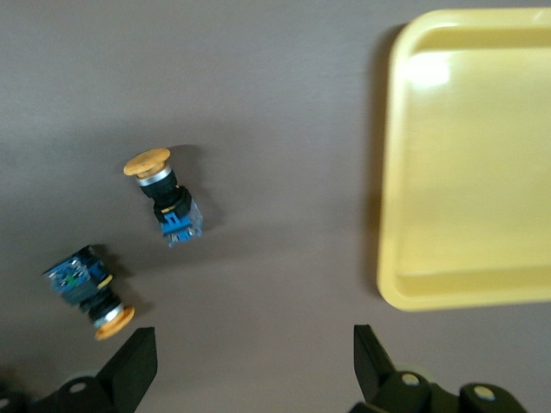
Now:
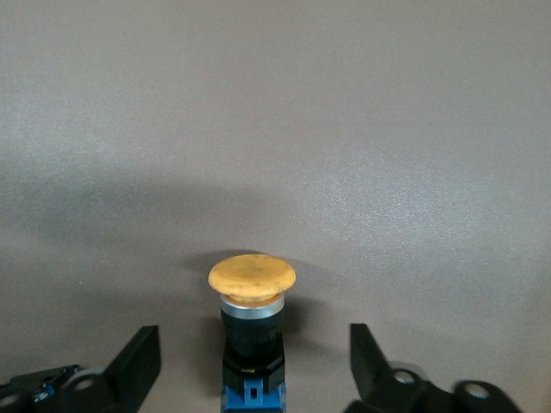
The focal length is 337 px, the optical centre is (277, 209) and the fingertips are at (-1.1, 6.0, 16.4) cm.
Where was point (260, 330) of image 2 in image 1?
[162, 187]
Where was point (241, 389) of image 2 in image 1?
[165, 220]
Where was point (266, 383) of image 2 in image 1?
[176, 213]
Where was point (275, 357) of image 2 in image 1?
[178, 199]
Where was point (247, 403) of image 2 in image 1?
[172, 226]
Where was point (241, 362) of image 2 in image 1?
[160, 207]
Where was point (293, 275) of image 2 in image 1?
[166, 153]
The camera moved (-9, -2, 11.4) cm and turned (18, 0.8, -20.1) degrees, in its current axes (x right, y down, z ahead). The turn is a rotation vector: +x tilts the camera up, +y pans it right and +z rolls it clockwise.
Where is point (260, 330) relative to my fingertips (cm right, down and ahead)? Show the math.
Match in image 1: (162, 187)
Lens distortion: small
Without the rotation = (162, 187) rotated by (-18, -0.8, 20.1) degrees = (152, 252)
Parallax in x = 152 - 260 = -108 px
Pixels from centre = 152 - 277 = -125 px
Depth = (focal length * move right - pixels from centre * move ahead) / parallax = (337 * (-9) - (-125) * 11.4) / (-108) = (-3033 - (-1425)) / (-108) = -1608 / (-108) = 14.9 cm
Right of the camera = (x - centre x) * depth / focal length = (260 - 277) * 14.9 / 337 = -0.8 cm
Down from the camera = (y - centre y) * depth / focal length = (330 - 209) * 14.9 / 337 = 5.3 cm
Offset = (right, down, depth) - fingertips = (-0.8, 5.3, 14.9) - (-1.1, 6.0, 16.4) = (0.3, -0.7, -1.5) cm
Between the fingers? yes
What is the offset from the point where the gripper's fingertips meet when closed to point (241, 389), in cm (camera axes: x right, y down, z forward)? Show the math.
Match in image 1: (165, 220)
Lens distortion: small
Without the rotation = (165, 220) rotated by (-18, -0.8, 20.1) degrees = (139, 285)
Parallax in y = 285 - 389 = -104 px
Pixels from centre = 285 - 209 = 76 px
Depth = (focal length * move down - pixels from centre * move ahead) / parallax = (337 * (-2) - 76 * 11.4) / (-104) = (-674 - 866.4) / (-104) = -1540.4 / (-104) = 14.8 cm
Right of the camera = (x - centre x) * depth / focal length = (241 - 277) * 14.8 / 337 = -1.6 cm
Down from the camera = (y - centre y) * depth / focal length = (389 - 209) * 14.8 / 337 = 7.9 cm
Offset = (right, down, depth) - fingertips = (-1.6, 7.9, 14.8) - (-1.1, 6.0, 16.4) = (-0.5, 1.9, -1.6) cm
Between the fingers? maybe
